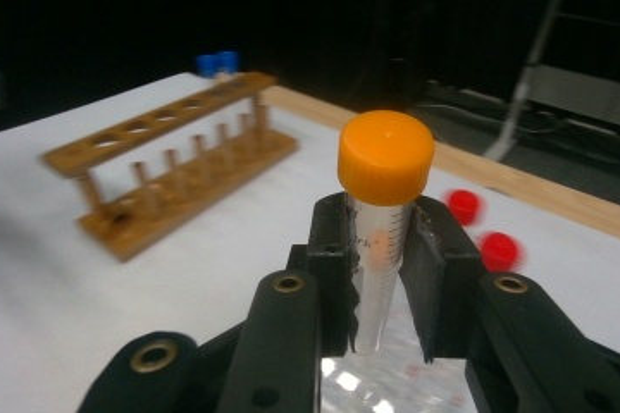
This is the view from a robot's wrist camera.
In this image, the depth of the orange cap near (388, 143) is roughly 6.5 centimeters.
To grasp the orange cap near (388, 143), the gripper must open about 1.6 centimeters.
